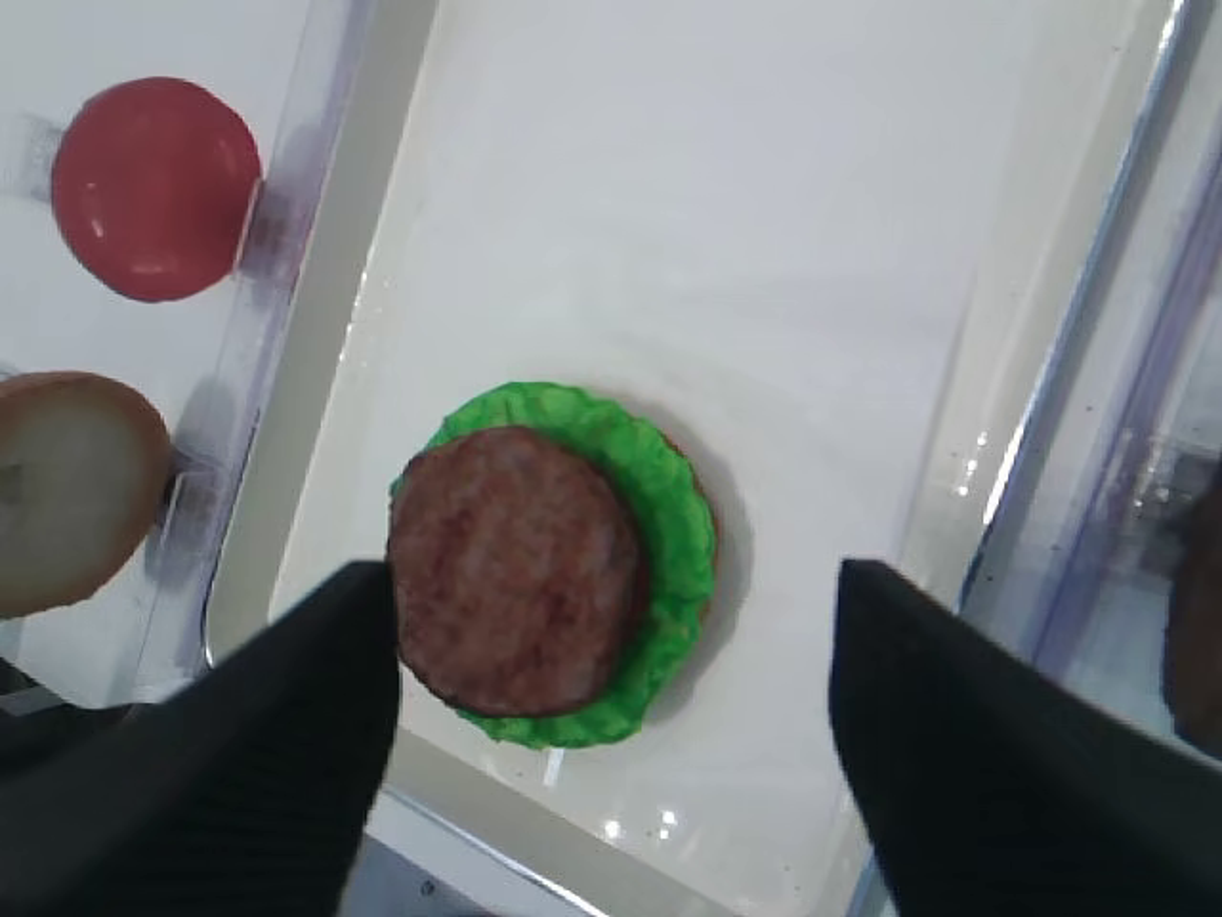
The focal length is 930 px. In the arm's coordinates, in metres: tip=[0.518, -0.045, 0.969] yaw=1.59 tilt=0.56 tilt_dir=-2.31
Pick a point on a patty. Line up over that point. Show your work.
Patty: pixel (514, 572)
Spot straight below the gripper: (853, 507)
Offset right in the picture ~ -0.093 m
Offset up in the picture ~ -0.019 m
Picture right, in the arm's axes = (cos(yaw), sin(yaw)) = (cos(1.59), sin(1.59)) = (-0.019, 1.000)
Picture up, in the arm's axes = (-sin(yaw), cos(yaw)) = (-1.000, -0.019)
Move = offset right * picture right + offset up * picture up = -0.093 * (-0.019, 1.000) + (-0.019) * (-1.000, -0.019) = (0.021, -0.093) m
Target = tip + move = (0.518, -0.045) + (0.021, -0.093) = (0.539, -0.138) m
Length of the move = sqrt(0.021**2 + (-0.093)**2) = 0.095 m
Lined up before the move (within 0.02 m)? 0.095 >= 0.02, so no
